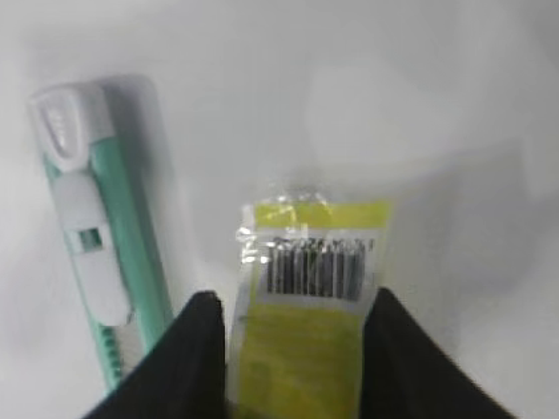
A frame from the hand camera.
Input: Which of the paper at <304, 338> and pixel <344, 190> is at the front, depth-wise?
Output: The paper at <304, 338>
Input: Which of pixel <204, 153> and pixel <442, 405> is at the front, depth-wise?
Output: Pixel <442, 405>
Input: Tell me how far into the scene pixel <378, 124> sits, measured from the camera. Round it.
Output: 5 inches
